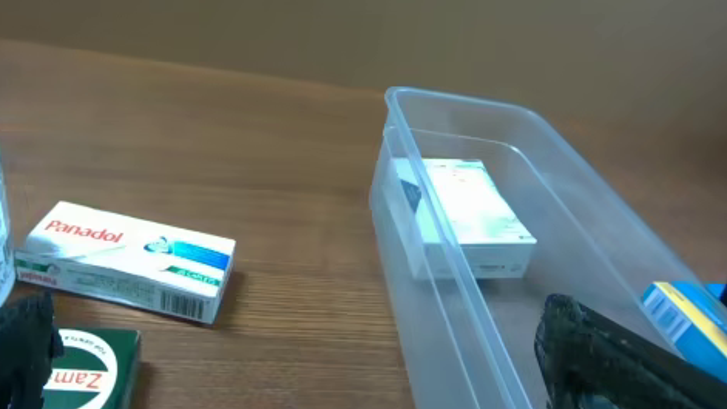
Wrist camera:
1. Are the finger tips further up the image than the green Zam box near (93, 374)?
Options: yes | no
yes
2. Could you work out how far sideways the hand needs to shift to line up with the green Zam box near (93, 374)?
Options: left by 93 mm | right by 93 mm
left by 93 mm
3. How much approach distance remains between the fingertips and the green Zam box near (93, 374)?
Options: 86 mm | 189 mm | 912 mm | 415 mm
86 mm
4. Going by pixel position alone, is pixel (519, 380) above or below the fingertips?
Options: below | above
below
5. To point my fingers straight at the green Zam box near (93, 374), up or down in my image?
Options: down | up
down
